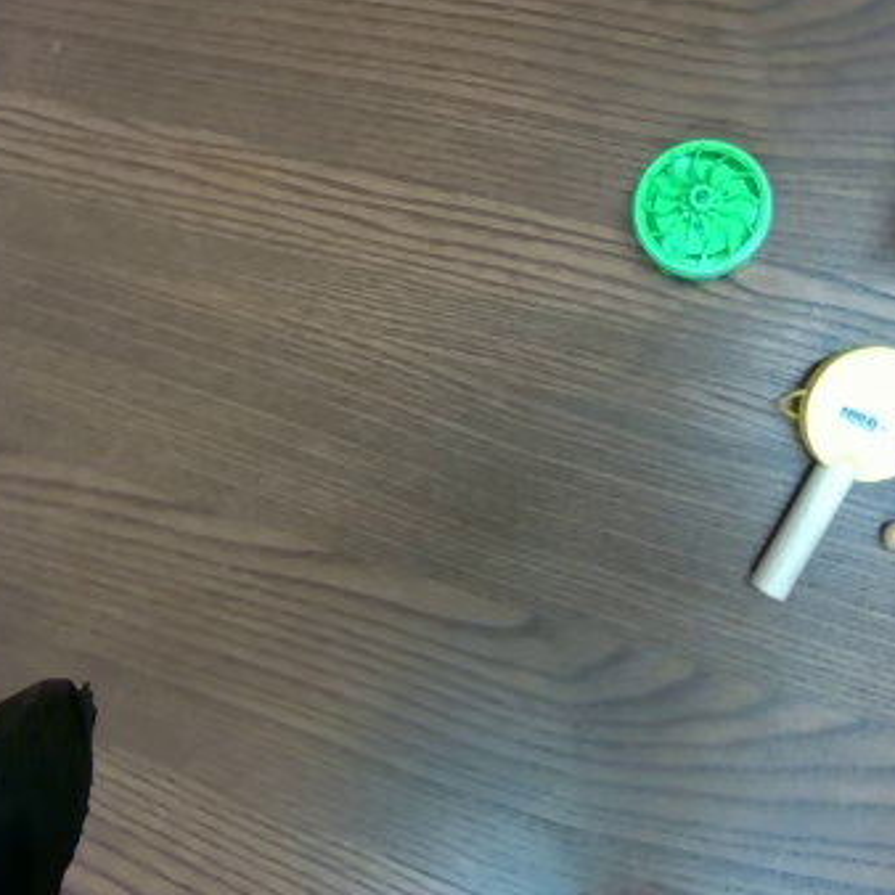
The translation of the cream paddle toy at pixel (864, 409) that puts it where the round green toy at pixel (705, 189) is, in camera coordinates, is 0.057 m left, 0.082 m up and 0.008 m forward.
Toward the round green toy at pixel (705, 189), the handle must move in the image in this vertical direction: up.
